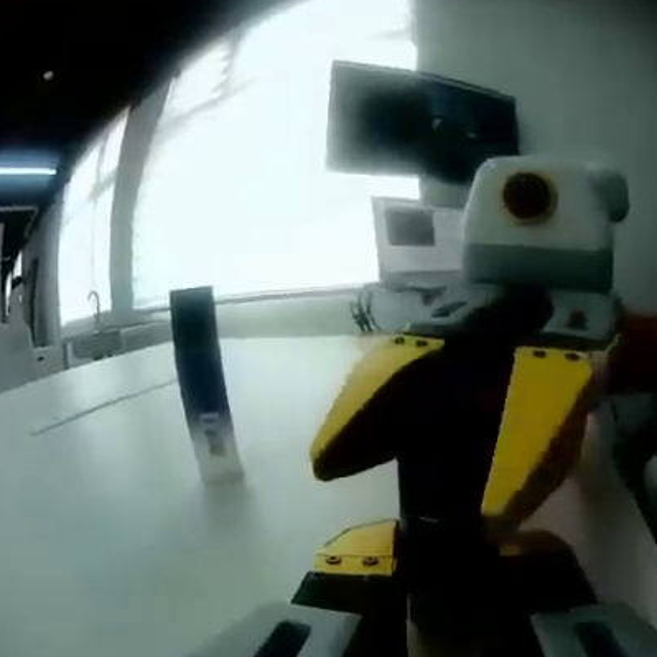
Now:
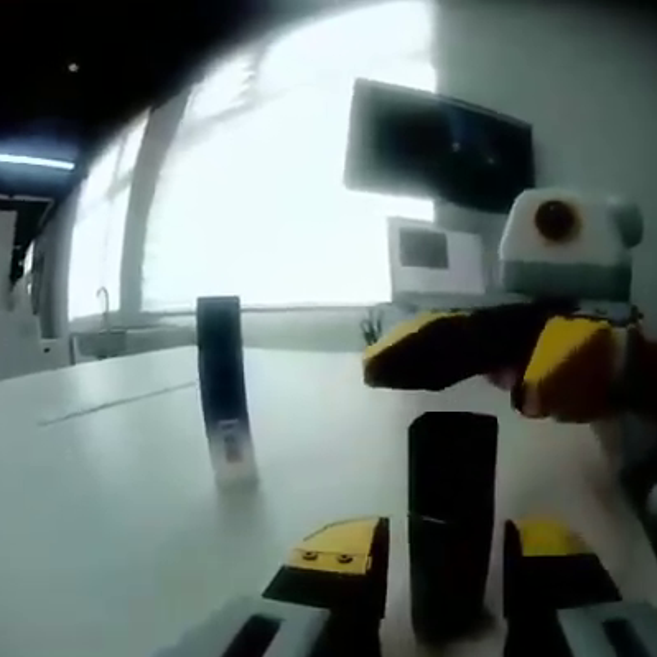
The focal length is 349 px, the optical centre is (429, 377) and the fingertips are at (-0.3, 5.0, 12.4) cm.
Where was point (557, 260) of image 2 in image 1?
[530, 241]
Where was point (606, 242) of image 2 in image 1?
[586, 216]
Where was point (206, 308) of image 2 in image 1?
[179, 302]
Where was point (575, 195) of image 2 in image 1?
[548, 164]
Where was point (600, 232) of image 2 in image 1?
[578, 205]
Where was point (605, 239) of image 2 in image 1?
[584, 212]
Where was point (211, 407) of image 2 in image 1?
[191, 402]
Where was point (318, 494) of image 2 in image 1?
[306, 482]
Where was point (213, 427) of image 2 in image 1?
[195, 421]
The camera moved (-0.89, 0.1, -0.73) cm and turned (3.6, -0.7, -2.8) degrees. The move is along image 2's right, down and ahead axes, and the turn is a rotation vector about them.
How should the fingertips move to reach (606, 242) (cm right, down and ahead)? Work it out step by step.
Same point in image 1: (586, 216)
Lens distortion: noticeable, but triangulation still works here
Corrected for the turn = (586, 216) rotated by (-3.6, 0.7, 2.8) degrees = (594, 249)
Parallax in x = 594 − 606 = -12 px
Pixels from centre = 594 − 429 = 165 px
Depth = (focal length × move right − pixels from centre × move ahead) ÷ parallax = (349 × (-0.89) − 165 × (-0.73)) ÷ (-12) = (-310.61 − (-120.45)) ÷ (-12) = -190.16 ÷ (-12) = 15.8 cm
Right of the camera ≈ 9.4 cm
Down from the camera ≈ -7.2 cm
Offset = (right, down, depth) − fingertips = (9.4, -7.2, 15.8) − (-0.3, 5.0, 12.4) = (9.7, -12.2, 3.4) cm
Between the fingers? no
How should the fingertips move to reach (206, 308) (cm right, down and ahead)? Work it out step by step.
Same point in image 1: (179, 302)
Lens distortion: too large to triangulate
Estimated depth ≈ 18.0 cm
Right of the camera ≈ -13.7 cm
Down from the camera ≈ -4.2 cm
Offset = (right, down, depth) − fingertips = (-13.7, -4.2, 18.0) − (-0.3, 5.0, 12.4) = (-13.4, -9.2, 5.6) cm
Between the fingers? no
